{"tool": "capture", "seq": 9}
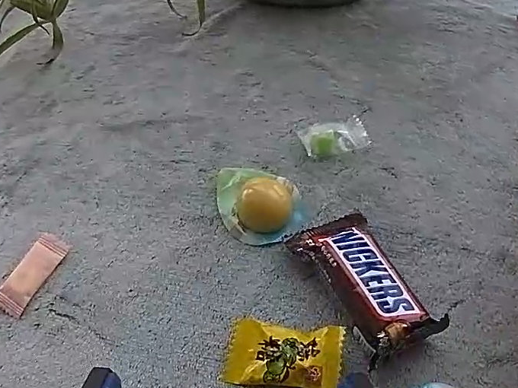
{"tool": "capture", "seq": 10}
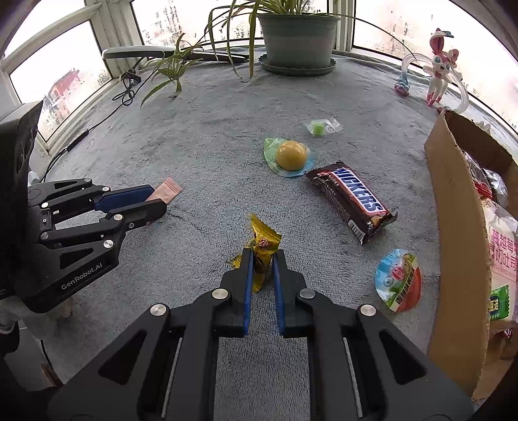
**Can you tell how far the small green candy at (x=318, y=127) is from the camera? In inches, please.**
~7.5 inches.

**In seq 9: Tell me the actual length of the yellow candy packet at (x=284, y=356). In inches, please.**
~1.9 inches.

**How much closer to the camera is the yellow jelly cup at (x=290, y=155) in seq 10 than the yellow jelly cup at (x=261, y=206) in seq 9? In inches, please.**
2.2 inches.

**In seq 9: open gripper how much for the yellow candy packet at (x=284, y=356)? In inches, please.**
~1.0 inches.

